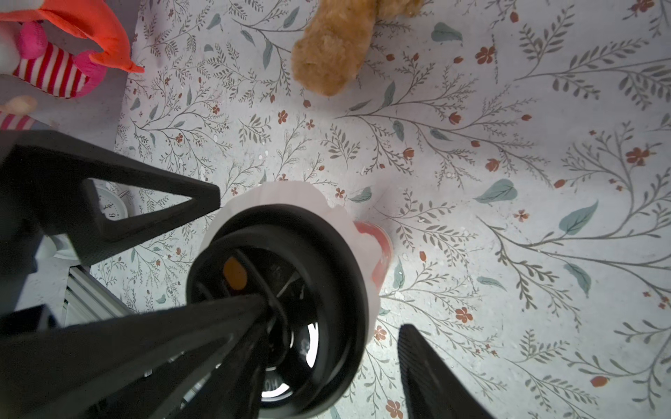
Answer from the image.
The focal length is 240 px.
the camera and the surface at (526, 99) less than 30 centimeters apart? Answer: yes
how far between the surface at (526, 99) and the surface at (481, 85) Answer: about 4.1 centimeters
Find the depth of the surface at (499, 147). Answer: about 22.5 centimeters
